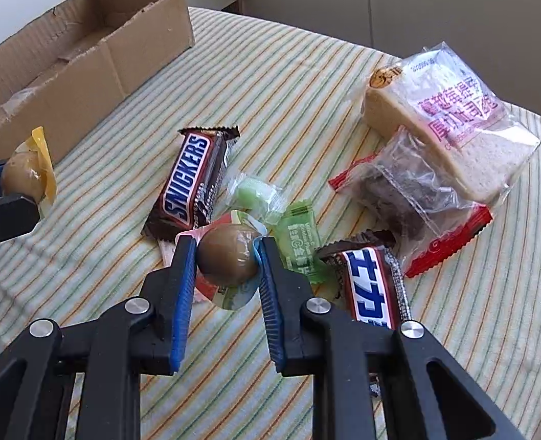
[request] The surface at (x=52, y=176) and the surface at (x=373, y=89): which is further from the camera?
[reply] surface at (x=373, y=89)
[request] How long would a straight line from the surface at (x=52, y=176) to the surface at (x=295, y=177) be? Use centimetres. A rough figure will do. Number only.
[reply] 13
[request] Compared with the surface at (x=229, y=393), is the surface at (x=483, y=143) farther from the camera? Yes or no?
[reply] Yes
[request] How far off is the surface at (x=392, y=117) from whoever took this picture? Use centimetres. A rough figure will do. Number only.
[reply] 18
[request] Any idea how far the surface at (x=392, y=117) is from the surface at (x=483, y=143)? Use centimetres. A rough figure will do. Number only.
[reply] 6
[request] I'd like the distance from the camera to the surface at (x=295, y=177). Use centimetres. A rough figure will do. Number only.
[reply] 19
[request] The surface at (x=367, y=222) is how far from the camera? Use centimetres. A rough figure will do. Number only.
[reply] 17
